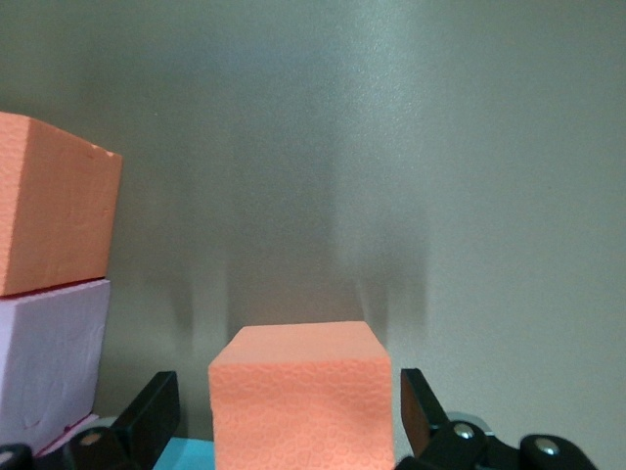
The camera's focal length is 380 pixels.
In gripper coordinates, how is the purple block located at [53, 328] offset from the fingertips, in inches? 3.5 in to the left; 1.1 in up; 0.7 in back.
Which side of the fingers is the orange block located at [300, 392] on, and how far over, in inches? 0.2 in to the right.
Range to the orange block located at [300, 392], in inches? 4.9 in.
